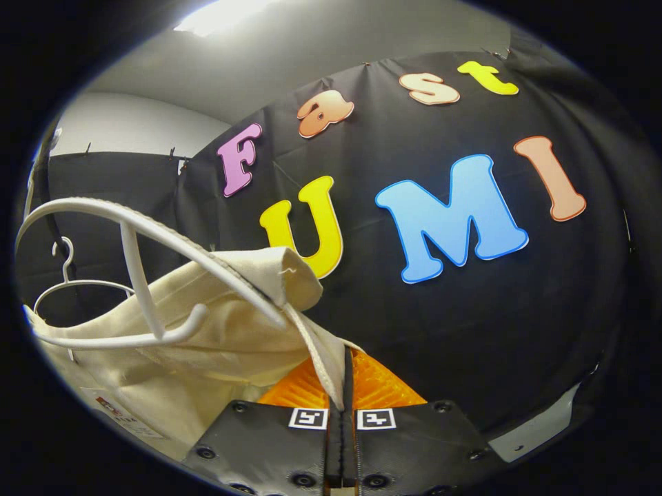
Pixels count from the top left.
depth of the spot at 284,134: 72.1 cm
depth of the spot at 482,353: 38.4 cm
depth of the spot at 387,264: 51.1 cm
depth of the spot at 355,251: 55.0 cm
depth of the spot at 427,235: 47.6 cm
depth of the spot at 356,163: 57.8 cm
the spot at 356,163 to the spot at 284,134 dist: 35.9 cm
